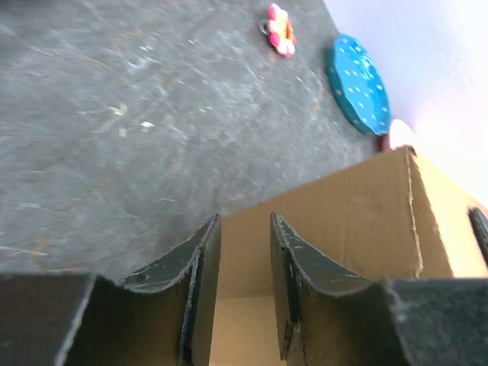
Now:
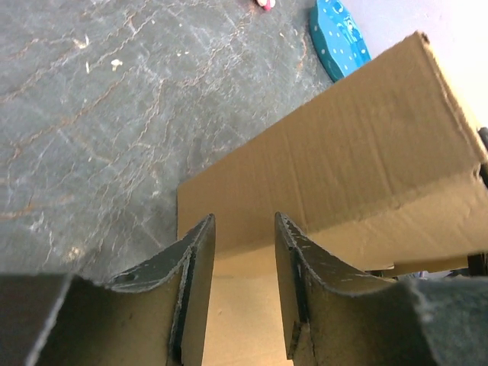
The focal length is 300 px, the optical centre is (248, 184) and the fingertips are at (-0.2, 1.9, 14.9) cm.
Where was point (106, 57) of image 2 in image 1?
[138, 120]
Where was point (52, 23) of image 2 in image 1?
[95, 94]
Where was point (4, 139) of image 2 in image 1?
[54, 204]
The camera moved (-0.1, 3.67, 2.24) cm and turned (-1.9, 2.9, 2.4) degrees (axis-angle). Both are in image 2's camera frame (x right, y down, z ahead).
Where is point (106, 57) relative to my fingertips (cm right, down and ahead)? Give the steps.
Match in image 1: (138, 120)
Lens distortion: small
Corrected for the turn = (138, 120) rotated by (1.9, -2.9, -2.4) degrees = (117, 113)
Disparity in y = 113 − 57 = 56 px
Pixels from centre = 113 − 184 = -71 px
Depth = (focal length × move down − pixels from centre × move ahead) ÷ disparity = (300 × 3.67 − (-71) × 2.24) ÷ 56 = (1101 − (-159.04)) ÷ 56 = 1260.04 ÷ 56 = 22.5 cm
Right of the camera ≈ -10.8 cm
Down from the camera ≈ -9.6 cm
From the fingertips = (right, down, depth) − fingertips = (-10.8, -9.6, 22.5) − (-0.2, 1.9, 14.9) = (-10.6, -11.5, 7.6) cm
Would closing now pinch that exact spot? no
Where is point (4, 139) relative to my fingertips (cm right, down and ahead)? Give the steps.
Match in image 1: (54, 204)
Lens distortion: small
Corrected for the turn = (54, 204) rotated by (1.9, -2.9, -2.4) degrees = (33, 203)
Disparity in y = 203 − 139 = 64 px
Pixels from centre = 203 − 184 = 19 px
Depth = (focal length × move down − pixels from centre × move ahead) ÷ disparity = (300 × 3.67 − 19 × 2.24) ÷ 64 = (1101 − 42.56) ÷ 64 = 1058.44 ÷ 64 = 16.5 cm
Right of the camera ≈ -13.6 cm
Down from the camera ≈ -2.5 cm
From the fingertips = (right, down, depth) − fingertips = (-13.6, -2.5, 16.5) − (-0.2, 1.9, 14.9) = (-13.4, -4.4, 1.6) cm
Would closing now pinch that exact spot? no
